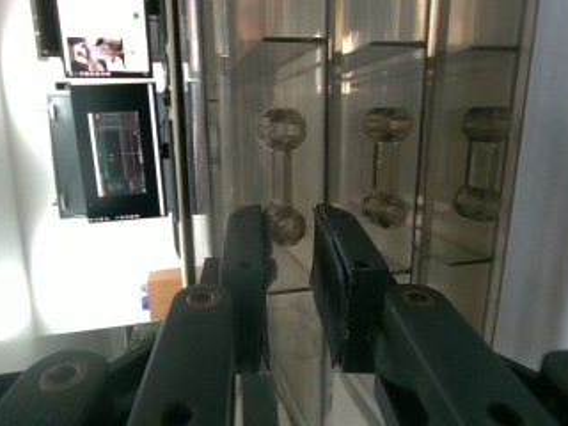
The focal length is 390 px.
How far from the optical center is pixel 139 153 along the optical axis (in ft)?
5.47

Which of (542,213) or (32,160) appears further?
(32,160)

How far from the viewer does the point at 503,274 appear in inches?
5.56

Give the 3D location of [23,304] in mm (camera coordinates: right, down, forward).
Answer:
(-2639, 928, 3679)

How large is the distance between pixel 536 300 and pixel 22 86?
14.016ft

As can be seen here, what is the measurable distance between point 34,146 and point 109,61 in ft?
8.72

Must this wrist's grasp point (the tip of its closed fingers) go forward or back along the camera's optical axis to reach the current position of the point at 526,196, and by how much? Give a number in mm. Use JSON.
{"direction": "forward", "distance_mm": 21}

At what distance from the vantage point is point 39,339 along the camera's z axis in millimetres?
3955

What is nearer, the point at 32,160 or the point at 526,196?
the point at 526,196

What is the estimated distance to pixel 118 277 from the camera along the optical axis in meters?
3.97

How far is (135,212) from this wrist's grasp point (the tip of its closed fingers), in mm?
1780

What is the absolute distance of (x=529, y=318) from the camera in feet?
0.45

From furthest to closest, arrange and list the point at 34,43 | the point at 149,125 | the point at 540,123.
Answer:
1. the point at 34,43
2. the point at 149,125
3. the point at 540,123

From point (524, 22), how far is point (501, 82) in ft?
0.06

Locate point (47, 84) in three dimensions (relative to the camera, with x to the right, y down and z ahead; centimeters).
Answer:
(-221.7, -120.6, 341.2)

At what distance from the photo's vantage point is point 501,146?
5.18 inches

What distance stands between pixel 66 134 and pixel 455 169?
411.7cm

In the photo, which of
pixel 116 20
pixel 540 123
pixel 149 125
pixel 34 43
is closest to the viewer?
pixel 540 123

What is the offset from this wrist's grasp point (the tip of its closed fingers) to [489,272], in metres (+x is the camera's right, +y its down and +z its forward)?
(0.070, 0.013, 0.024)

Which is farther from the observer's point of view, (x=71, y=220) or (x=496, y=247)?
(x=71, y=220)

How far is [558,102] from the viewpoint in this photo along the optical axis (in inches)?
4.82

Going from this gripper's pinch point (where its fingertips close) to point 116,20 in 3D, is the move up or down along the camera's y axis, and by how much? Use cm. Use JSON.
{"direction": "up", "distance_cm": 75.2}

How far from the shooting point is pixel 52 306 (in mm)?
3873

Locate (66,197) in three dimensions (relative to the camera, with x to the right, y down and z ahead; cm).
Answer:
(-217.3, -15.2, 366.9)

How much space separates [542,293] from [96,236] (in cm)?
420.4

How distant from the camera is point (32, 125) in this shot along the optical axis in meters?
3.46

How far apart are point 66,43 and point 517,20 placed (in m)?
1.69
